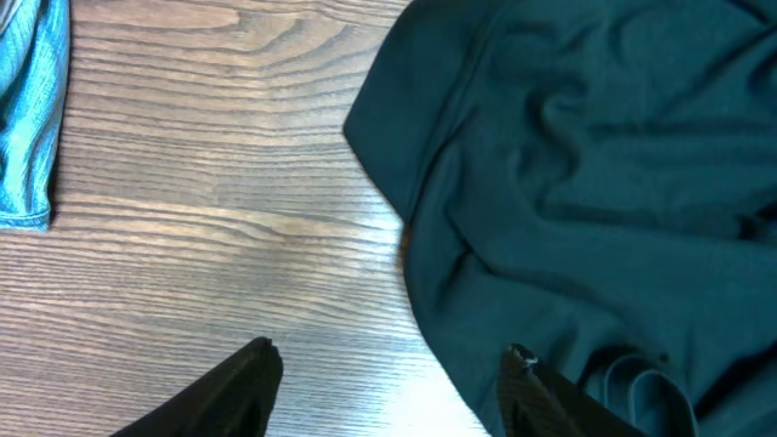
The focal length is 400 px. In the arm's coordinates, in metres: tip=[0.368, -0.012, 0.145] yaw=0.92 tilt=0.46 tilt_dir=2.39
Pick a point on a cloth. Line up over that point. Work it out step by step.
Cloth: pixel (562, 120)
Spot straight below the gripper: (375, 274)
Gap right in the picture ≈ 0.118 m
Gap up in the picture ≈ 0.100 m
Picture right, in the arm's axes = (cos(yaw), sin(yaw)) = (cos(0.92), sin(0.92)) = (0.606, 0.796)
Picture up, in the arm's axes = (-sin(yaw), cos(yaw)) = (-0.796, 0.606)
Move = gap right × picture right + gap up × picture up = 0.118 × (0.606, 0.796) + 0.100 × (-0.796, 0.606) = (-0.008, 0.155) m
Goal = tip + move = (0.368, -0.012) + (-0.008, 0.155) = (0.360, 0.143) m
Length of the move = √((-0.008)² + 0.155²) = 0.155 m
Lined up before moving (within 0.02 m)? 0.155 ≥ 0.02, so no
